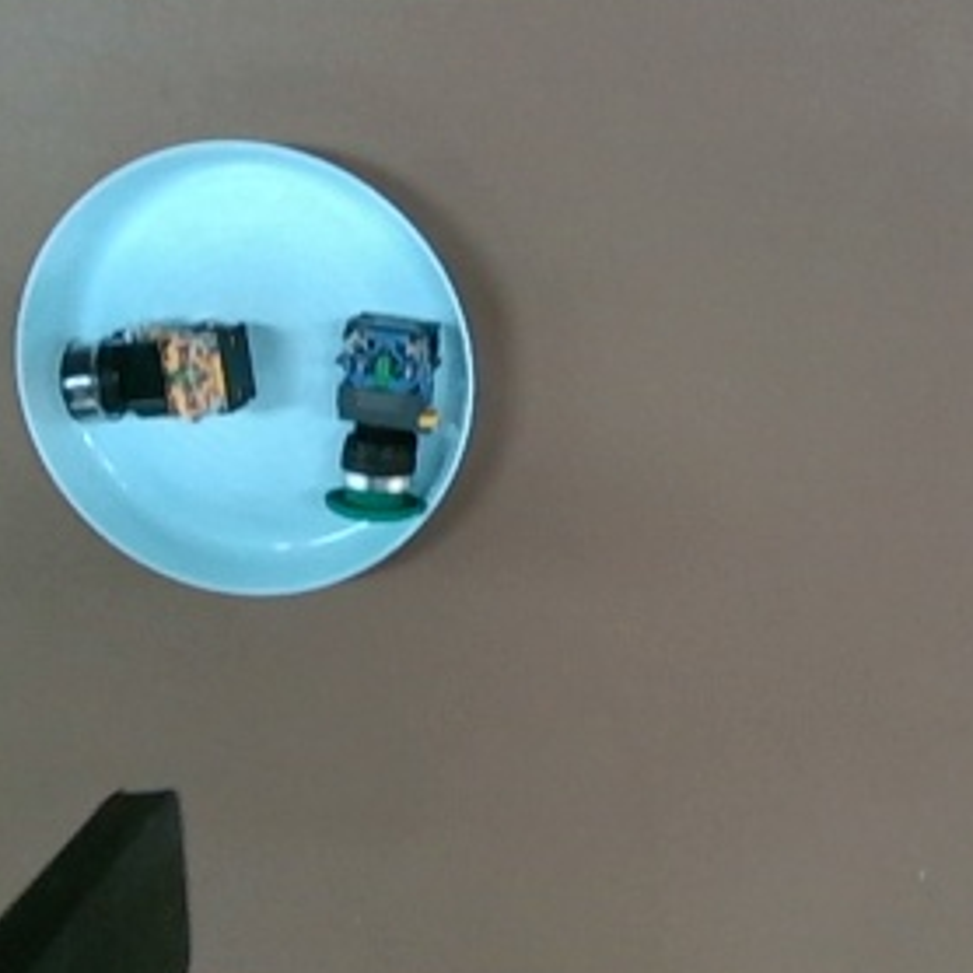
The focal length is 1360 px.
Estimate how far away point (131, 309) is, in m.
0.550
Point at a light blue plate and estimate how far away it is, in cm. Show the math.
Pixel: (253, 232)
Endpoints: (19, 367), (470, 367)
Size in the image = 470 - 19 = 451 px
Actual size ≈ 18.4 cm
Distance from the camera = focal length · actual size / size in the image = 1360 · 18.4 / 451 = 55.5 cm
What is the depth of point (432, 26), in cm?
52.5
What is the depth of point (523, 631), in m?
0.566
